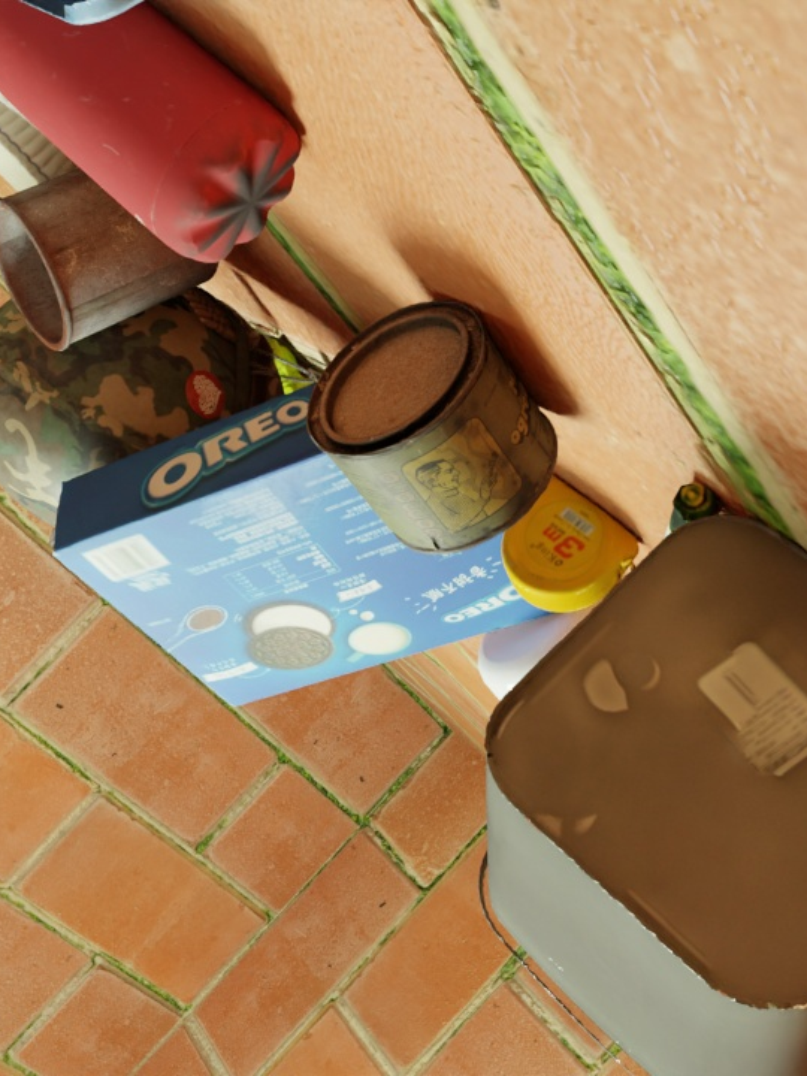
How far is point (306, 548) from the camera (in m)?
0.77
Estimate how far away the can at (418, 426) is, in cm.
61.7
